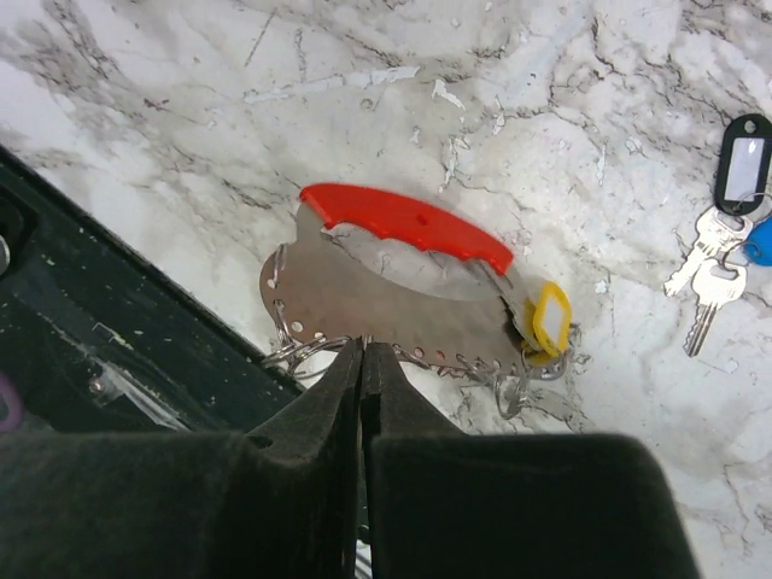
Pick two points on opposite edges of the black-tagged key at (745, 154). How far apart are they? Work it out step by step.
Physical size ≈ 4.7 cm
Opposite edges: (734, 213), (753, 114)
Apparent size = √((753 − 734)² + (213 − 114)²) = 101 px
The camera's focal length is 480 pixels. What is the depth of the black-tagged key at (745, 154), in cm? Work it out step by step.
Depth = focal length × physical size / apparent size = 480 × 4.7 / 101 = 22.3 cm
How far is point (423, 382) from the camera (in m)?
0.271
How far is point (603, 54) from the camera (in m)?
0.228
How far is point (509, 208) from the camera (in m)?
0.248
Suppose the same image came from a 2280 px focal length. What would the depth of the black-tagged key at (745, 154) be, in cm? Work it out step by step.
Depth = focal length × physical size / apparent size = 2280 × 4.7 / 101 = 106.1 cm
